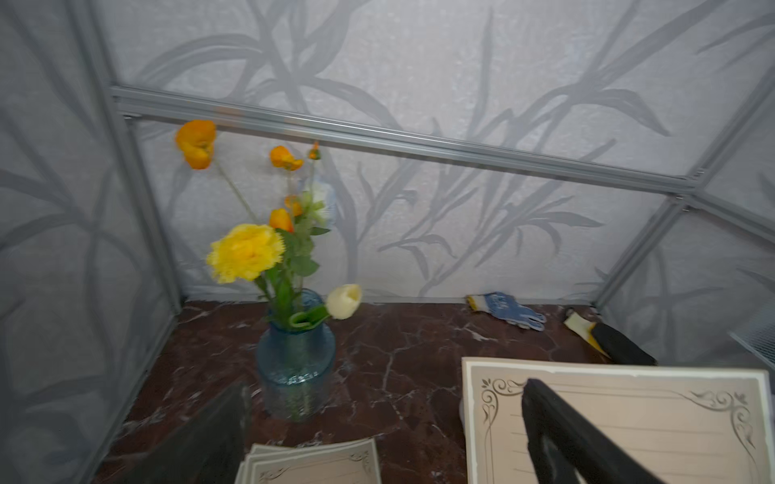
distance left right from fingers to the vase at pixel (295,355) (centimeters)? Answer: Left: 13.1 centimeters.
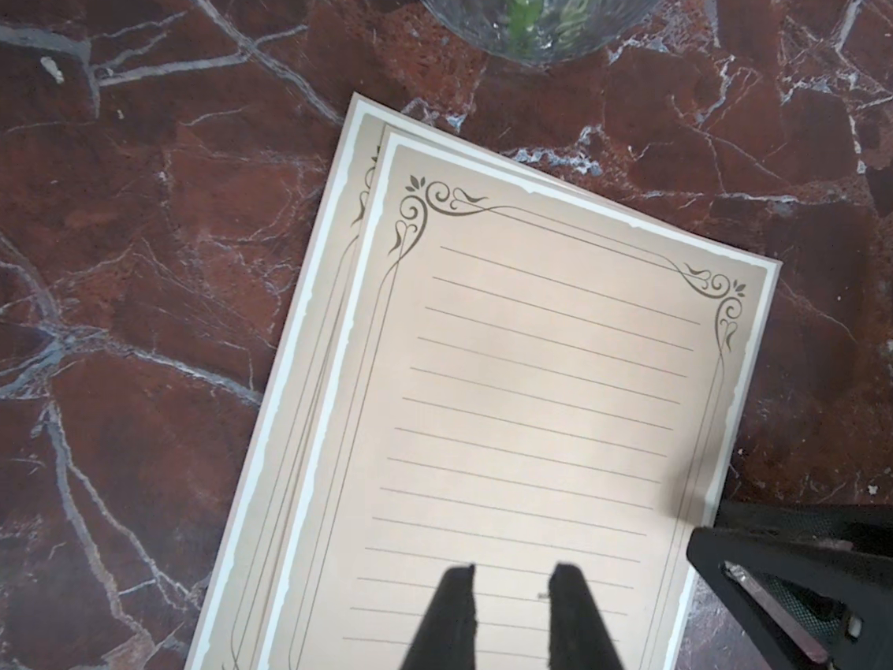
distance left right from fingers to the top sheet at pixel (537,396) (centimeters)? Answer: Right: 1.0 centimeters.
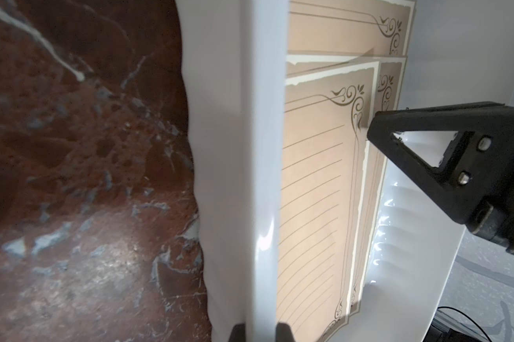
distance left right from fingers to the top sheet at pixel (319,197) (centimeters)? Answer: Right: 4.0 centimeters.
